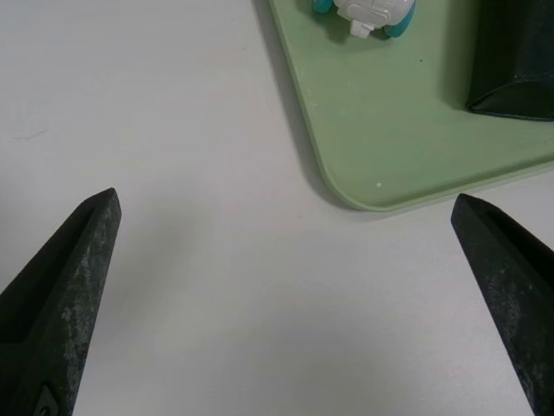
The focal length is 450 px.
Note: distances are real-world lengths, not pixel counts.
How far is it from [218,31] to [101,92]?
0.08m

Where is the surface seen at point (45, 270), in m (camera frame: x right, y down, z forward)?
(-0.045, 0.012, 0.084)

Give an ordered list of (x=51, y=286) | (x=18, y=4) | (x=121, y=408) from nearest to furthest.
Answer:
(x=51, y=286) → (x=121, y=408) → (x=18, y=4)

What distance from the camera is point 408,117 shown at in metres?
0.28

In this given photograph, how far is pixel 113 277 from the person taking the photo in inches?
9.14

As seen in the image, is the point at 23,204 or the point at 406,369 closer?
the point at 23,204

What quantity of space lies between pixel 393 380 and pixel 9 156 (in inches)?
9.66

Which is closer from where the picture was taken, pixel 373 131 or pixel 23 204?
pixel 23 204

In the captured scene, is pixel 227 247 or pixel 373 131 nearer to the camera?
pixel 227 247

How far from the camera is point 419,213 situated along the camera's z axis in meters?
0.28

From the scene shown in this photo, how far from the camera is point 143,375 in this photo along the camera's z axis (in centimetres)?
22.7

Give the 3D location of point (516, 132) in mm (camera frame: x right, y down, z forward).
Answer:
(152, -48, 295)

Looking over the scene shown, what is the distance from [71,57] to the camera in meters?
0.25

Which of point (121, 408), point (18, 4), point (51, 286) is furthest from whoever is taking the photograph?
point (18, 4)

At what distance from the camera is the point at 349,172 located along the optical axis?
26.7 centimetres

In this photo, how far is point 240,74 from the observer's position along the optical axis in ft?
0.87

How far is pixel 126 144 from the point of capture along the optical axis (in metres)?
0.24

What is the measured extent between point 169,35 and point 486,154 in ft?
0.68

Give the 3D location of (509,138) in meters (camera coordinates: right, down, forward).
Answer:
(0.147, -0.044, 0.293)

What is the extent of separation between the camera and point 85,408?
0.718ft

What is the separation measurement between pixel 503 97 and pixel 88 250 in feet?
0.84

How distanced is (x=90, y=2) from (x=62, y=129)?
0.255 feet

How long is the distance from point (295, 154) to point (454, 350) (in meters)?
0.15
